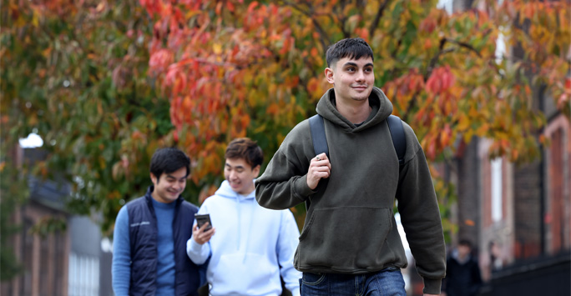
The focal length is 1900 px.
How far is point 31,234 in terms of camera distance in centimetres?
2952

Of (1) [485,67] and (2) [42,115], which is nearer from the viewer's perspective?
(1) [485,67]

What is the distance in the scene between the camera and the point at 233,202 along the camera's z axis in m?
12.3

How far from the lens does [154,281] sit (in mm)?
12116

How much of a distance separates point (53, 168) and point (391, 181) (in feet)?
60.6

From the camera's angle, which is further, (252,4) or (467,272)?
(467,272)

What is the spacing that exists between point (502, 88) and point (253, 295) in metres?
7.27

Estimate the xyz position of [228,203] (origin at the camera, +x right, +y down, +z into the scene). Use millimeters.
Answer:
(-370, 362, 12278)

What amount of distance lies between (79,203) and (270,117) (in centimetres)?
917

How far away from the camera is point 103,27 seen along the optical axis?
2465cm

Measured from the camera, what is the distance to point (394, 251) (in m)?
8.56

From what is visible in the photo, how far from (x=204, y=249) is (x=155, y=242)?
0.43 m

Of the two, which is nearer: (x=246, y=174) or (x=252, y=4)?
(x=246, y=174)

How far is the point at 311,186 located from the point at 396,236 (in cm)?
62

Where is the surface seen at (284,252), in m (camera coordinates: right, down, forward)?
(-0.01, 0.67, 12.21)

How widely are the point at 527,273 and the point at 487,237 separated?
26.7 meters

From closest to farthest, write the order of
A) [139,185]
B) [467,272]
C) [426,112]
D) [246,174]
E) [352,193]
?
[352,193]
[246,174]
[426,112]
[139,185]
[467,272]

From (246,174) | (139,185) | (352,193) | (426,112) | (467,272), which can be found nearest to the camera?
(352,193)

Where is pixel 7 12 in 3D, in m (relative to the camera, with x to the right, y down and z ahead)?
(-3.56, -1.74, 24.25)

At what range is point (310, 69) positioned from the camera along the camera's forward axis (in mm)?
18603

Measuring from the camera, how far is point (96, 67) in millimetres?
24541

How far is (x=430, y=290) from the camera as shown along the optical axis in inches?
349

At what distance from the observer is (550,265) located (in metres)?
26.6
